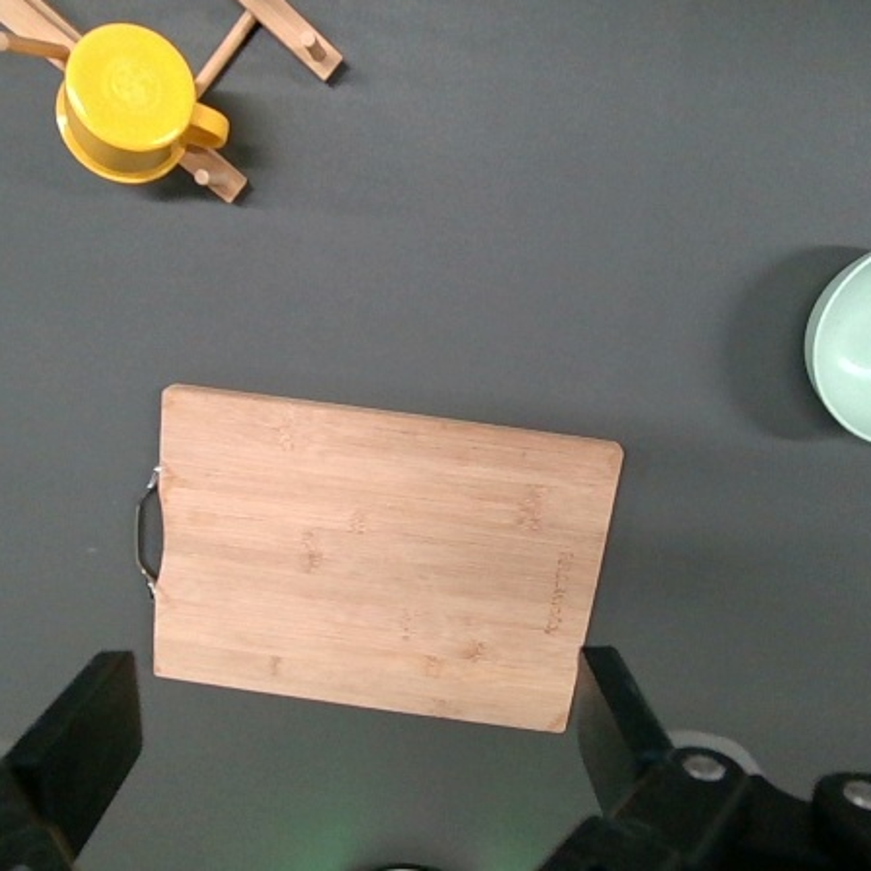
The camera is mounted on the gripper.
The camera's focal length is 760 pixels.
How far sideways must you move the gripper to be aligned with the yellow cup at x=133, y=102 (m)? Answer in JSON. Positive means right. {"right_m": -0.138}
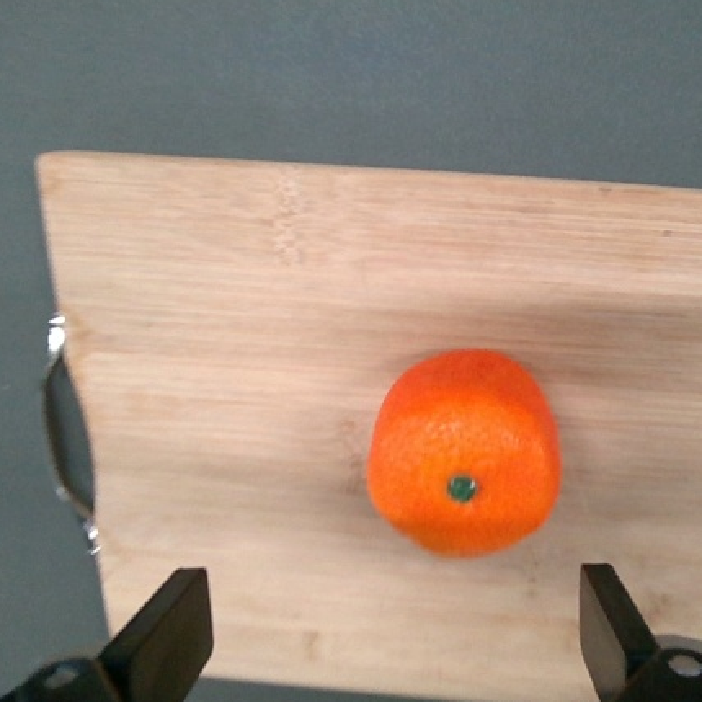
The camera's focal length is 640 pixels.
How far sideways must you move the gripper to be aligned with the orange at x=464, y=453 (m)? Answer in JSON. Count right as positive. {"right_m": 0.019}
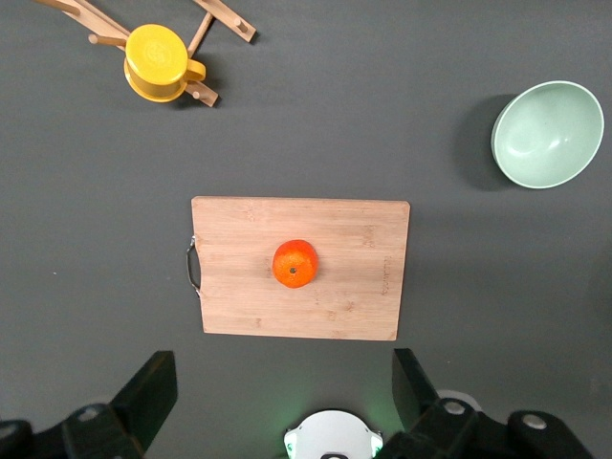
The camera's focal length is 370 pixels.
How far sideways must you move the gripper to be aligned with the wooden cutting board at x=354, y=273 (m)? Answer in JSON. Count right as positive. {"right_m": 0.082}
